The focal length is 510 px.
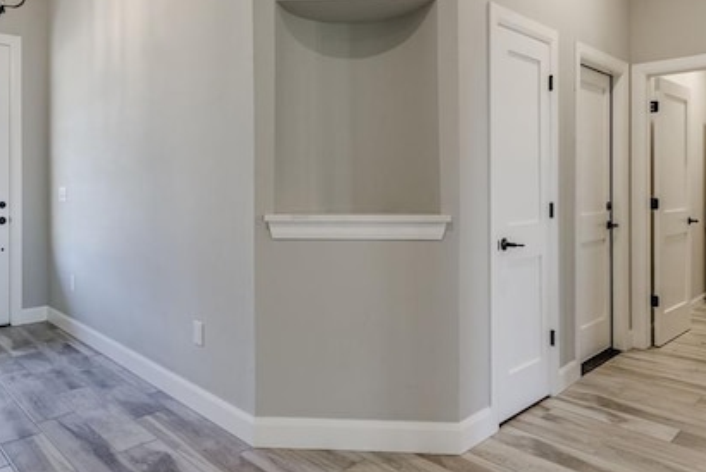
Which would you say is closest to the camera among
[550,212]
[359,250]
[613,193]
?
[359,250]

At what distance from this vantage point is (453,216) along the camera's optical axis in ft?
7.70

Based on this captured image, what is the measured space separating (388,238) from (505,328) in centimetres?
84

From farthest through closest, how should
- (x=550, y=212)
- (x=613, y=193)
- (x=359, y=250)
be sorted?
(x=613, y=193)
(x=550, y=212)
(x=359, y=250)

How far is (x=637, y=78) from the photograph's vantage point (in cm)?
393

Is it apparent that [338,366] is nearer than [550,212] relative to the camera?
Yes

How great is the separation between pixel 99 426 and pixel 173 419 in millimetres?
356

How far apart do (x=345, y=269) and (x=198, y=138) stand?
1.02 m

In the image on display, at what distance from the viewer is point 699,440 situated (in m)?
2.71

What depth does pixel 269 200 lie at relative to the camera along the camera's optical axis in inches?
89.9

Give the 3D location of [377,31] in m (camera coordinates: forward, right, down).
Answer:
(2.48, 0.11, -1.01)

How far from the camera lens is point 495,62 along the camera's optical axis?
99.2 inches

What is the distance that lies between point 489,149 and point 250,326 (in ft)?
4.60

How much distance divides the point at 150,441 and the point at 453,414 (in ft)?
4.51

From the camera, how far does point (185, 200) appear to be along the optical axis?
2664 millimetres

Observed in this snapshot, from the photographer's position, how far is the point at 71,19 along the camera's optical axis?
12.0ft

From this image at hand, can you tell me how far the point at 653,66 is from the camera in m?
3.88

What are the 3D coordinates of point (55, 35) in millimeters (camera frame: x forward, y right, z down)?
(3864, -2487, -1678)

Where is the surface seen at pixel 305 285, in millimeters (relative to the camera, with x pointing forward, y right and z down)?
(2322, -225, 217)

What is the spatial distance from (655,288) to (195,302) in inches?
132

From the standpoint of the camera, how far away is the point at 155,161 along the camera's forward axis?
2859mm

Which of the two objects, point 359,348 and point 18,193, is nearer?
point 359,348

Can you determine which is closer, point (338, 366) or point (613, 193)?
point (338, 366)
